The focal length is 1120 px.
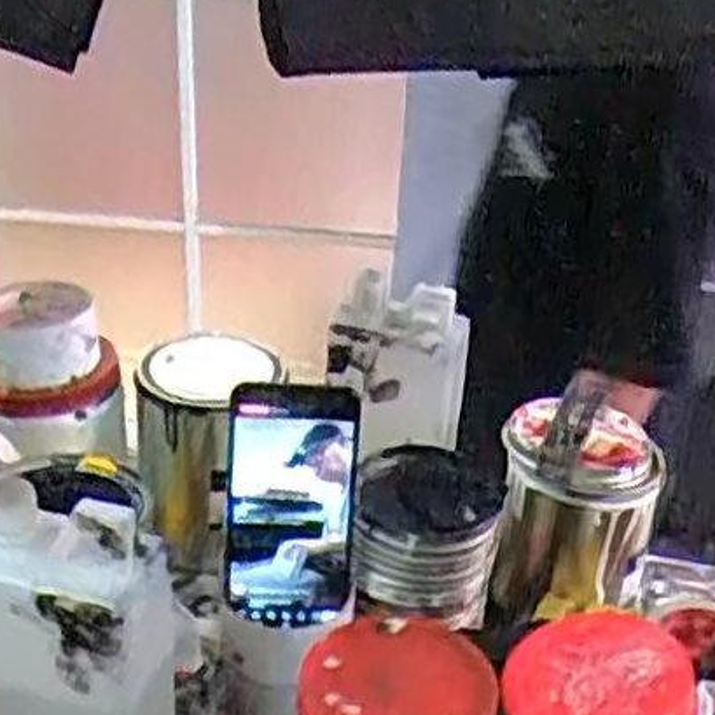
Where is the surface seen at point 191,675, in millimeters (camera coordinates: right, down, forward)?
(-97, 187, 657)

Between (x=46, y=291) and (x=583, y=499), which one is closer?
(x=583, y=499)

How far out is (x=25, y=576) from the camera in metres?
0.543

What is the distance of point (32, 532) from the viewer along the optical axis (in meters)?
0.553

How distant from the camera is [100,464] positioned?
2.380 ft

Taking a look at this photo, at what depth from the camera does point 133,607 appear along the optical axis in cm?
55.9

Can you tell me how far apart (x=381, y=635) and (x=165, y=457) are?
292 millimetres

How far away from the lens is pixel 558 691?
58.2cm

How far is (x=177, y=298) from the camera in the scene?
2393 mm

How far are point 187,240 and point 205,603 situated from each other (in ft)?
5.142

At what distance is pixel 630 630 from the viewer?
1.981 feet

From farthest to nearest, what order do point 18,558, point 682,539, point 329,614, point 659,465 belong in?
point 682,539
point 659,465
point 329,614
point 18,558

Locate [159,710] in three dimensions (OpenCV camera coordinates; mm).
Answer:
(-107, 191, 606)

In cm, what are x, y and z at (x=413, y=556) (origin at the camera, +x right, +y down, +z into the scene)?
(3.5, 12.5, 70.1)

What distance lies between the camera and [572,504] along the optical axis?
75.8 cm

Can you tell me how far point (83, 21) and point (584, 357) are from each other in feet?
5.695

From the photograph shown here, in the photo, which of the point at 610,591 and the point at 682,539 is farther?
the point at 682,539

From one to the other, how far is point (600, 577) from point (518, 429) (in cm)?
12.0

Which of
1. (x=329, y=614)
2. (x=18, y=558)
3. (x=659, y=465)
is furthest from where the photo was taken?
(x=659, y=465)

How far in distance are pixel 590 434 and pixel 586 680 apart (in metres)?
0.241

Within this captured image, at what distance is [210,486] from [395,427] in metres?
0.143

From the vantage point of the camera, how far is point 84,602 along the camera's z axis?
53.3 cm

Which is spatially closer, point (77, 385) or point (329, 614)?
point (329, 614)
